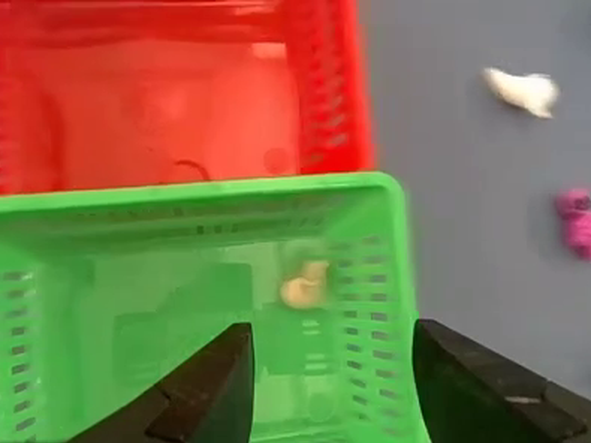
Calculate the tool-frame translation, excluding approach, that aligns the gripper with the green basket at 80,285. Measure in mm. You'd move 96 millimetres left and 21 millimetres down.
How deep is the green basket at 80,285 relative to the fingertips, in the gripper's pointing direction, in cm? Approximately 9.0 centimetres.
